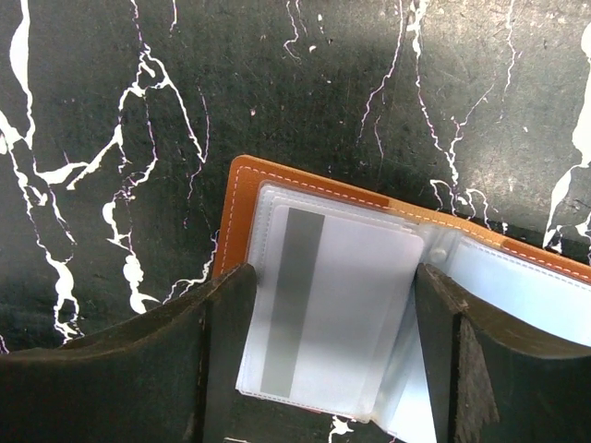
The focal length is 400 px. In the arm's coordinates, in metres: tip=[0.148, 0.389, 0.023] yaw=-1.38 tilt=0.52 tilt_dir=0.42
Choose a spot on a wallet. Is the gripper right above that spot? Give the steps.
Wallet: at (334, 242)
Spot straight below the gripper: (332, 273)
Offset right in the picture ≈ 0.001 m
Offset up in the picture ≈ 0.013 m
Picture right, in the arm's axes = (cos(yaw), sin(yaw)) = (cos(-1.38), sin(-1.38)) = (0.190, -0.982)
Picture up, in the arm's axes = (-sin(yaw), cos(yaw)) = (0.982, 0.190)
Move = offset right * picture right + offset up * picture up = 0.001 * (0.190, -0.982) + 0.013 * (0.982, 0.190) = (0.013, 0.001) m
Goal = tip + move = (0.148, 0.389) + (0.013, 0.001) = (0.161, 0.390) m
Length of the move = sqrt(0.013^2 + 0.001^2) = 0.013 m
Lined up (within 0.02 m)? 0.013 < 0.02, so yes
